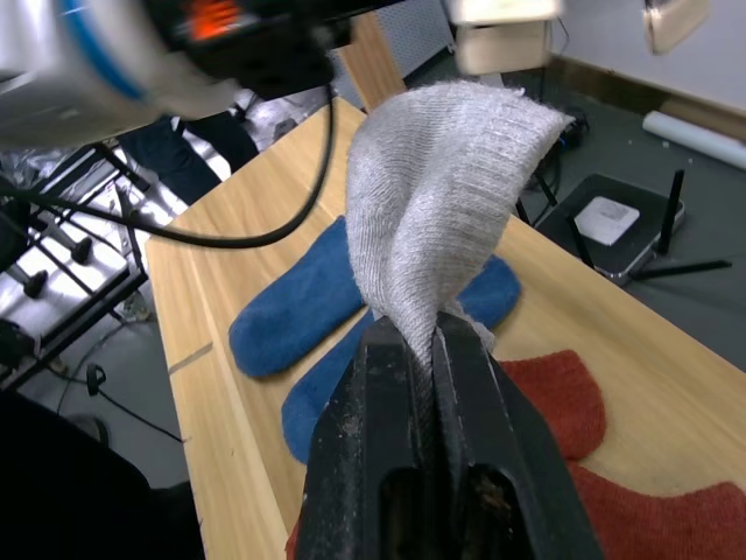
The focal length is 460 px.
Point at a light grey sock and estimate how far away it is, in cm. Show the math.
Position in the image: (444, 156)
Edge pixels: (370, 304), (483, 86)
Size in the image = sqrt((483 - 370)**2 + (304 - 86)**2) = 246 px
Real size ~ 5.2 cm
Distance = focal length * real size / size in the image = 460 * 5.2 / 246 = 9.7 cm
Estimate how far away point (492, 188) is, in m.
0.091
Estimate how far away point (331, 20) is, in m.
0.134
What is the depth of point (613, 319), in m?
0.270
